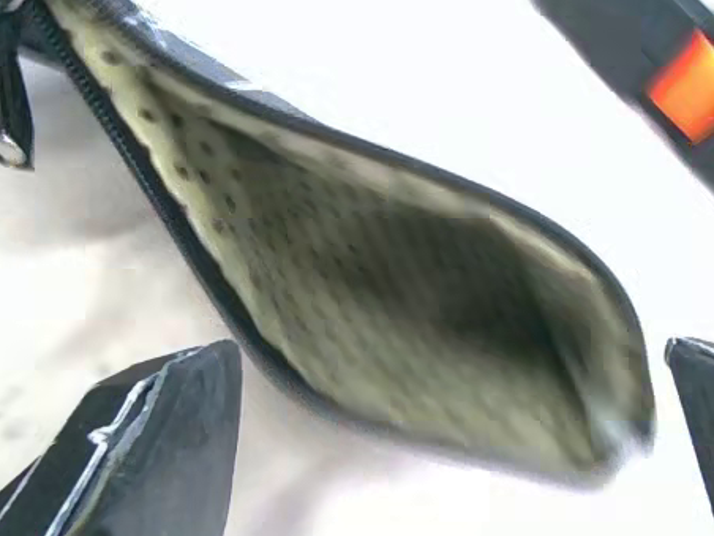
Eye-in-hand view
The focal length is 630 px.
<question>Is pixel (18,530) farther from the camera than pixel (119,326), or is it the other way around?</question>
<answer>Pixel (119,326)</answer>
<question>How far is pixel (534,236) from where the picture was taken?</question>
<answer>11.3 cm</answer>
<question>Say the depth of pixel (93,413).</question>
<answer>7.0 cm</answer>
